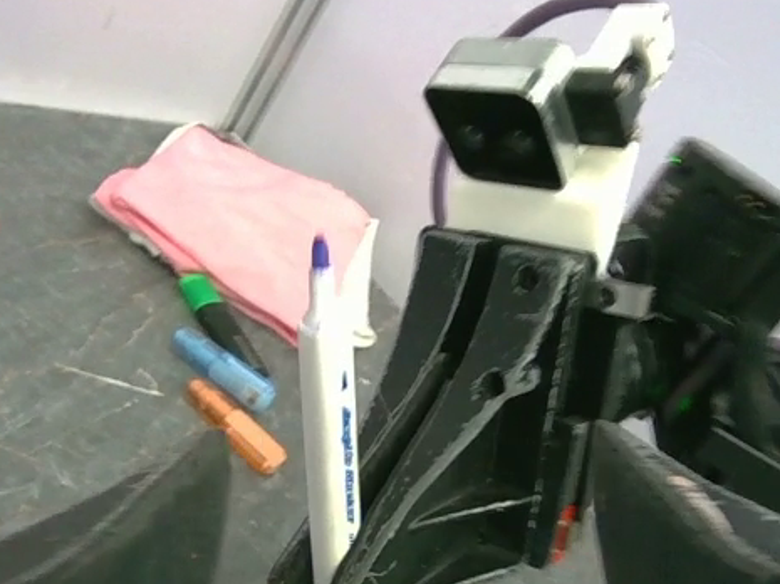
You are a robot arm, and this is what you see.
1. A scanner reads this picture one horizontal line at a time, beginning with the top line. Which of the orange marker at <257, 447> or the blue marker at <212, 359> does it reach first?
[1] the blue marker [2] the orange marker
1
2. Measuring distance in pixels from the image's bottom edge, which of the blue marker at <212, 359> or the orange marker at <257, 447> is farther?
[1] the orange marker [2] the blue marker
2
